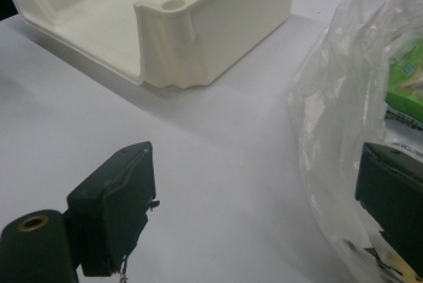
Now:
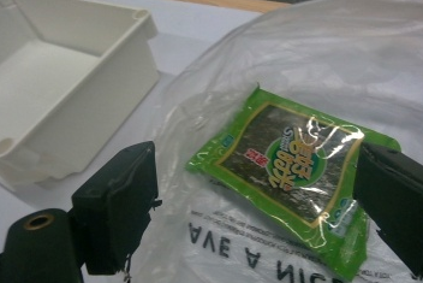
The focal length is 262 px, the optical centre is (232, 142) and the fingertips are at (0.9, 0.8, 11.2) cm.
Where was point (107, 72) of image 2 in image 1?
out of view
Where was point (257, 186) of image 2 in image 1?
out of view
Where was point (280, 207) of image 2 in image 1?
out of view
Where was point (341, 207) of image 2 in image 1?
out of view
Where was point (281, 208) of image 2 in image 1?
out of view
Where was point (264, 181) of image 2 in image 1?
out of view
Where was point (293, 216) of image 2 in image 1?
out of view
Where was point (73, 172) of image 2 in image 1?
[197, 85]
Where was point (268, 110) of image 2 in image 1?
out of view
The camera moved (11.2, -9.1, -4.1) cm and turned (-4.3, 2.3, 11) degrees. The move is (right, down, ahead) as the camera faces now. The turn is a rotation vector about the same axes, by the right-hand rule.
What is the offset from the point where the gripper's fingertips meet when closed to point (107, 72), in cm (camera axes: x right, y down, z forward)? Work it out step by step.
Same point in image 1: out of view, so can't triangulate
Depth by eye ≈ 24.7 cm
Right of the camera = (x − centre x) × depth ÷ focal length = (107 − 232) × 24.7 ÷ 262 = -11.8 cm
Down from the camera = (y − centre y) × depth ÷ focal length = (72 − 142) × 24.7 ÷ 262 = -6.6 cm
Offset = (right, down, depth) − fingertips = (-11.8, -6.6, 24.7) − (0.9, 0.8, 11.2) = (-12.7, -7.4, 13.5) cm
Between the fingers? no
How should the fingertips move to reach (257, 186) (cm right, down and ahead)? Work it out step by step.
Same point in image 1: out of view, so can't triangulate
Depth by eye ≈ 20.9 cm
Right of the camera = (x − centre x) × depth ÷ focal length = (257 − 232) × 20.9 ÷ 262 = 2.0 cm
Down from the camera = (y − centre y) × depth ÷ focal length = (186 − 142) × 20.9 ÷ 262 = 3.5 cm
Offset = (right, down, depth) − fingertips = (2.0, 3.5, 20.9) − (0.9, 0.8, 11.2) = (1.1, 2.7, 9.7) cm
Between the fingers? no
